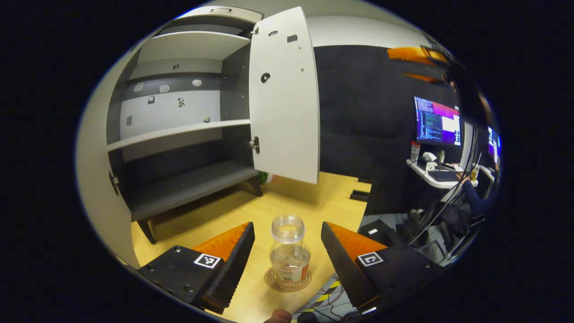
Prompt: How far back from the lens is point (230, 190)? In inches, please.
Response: Around 23.5 inches

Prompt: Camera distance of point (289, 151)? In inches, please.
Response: Around 15.3 inches

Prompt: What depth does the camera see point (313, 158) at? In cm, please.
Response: Around 34.5 centimetres

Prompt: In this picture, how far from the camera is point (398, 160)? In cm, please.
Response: Around 99.7 centimetres

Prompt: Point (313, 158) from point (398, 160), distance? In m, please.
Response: Around 1.147 metres

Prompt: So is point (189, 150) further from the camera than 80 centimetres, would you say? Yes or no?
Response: No

